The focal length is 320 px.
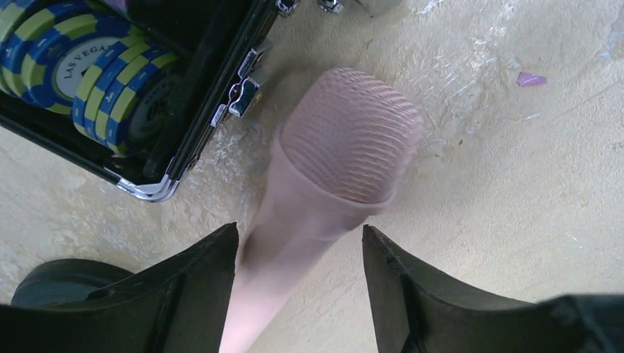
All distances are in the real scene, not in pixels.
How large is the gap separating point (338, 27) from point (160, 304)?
0.106 metres

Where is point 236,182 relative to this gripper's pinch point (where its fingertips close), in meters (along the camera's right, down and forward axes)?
(-0.032, -0.023, 0.009)

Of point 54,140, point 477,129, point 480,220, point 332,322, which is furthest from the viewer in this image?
point 332,322

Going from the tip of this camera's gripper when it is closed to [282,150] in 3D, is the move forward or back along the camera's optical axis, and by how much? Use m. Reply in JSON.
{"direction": "back", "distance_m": 0.033}

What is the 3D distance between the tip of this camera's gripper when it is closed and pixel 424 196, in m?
0.063

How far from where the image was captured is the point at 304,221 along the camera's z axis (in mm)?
125

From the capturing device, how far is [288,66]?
126 mm

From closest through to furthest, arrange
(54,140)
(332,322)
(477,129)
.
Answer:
(54,140), (477,129), (332,322)

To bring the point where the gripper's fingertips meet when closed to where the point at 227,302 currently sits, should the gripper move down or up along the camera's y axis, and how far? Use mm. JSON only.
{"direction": "down", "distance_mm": 25}

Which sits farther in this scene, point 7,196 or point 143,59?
point 7,196

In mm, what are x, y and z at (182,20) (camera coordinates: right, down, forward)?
(-40, -47, 93)

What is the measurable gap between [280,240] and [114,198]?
101 mm

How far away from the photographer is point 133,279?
0.278ft

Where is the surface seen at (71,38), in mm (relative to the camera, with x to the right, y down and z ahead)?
(-68, -39, 87)

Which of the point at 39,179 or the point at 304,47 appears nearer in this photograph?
the point at 304,47

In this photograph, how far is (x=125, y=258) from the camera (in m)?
0.192

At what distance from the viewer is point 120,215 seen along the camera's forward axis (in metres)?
0.174

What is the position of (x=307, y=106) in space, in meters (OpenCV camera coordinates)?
(-0.004, -0.026, 0.115)

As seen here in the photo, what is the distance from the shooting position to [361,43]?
0.393 ft

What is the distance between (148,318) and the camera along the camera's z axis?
65 millimetres

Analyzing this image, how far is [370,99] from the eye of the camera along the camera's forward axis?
11.1 cm

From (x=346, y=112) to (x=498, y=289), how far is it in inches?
5.95

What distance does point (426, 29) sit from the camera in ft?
0.380

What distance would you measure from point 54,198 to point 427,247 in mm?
205

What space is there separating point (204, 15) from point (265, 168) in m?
0.075

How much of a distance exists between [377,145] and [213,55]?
6.0 centimetres

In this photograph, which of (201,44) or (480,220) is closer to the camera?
(201,44)
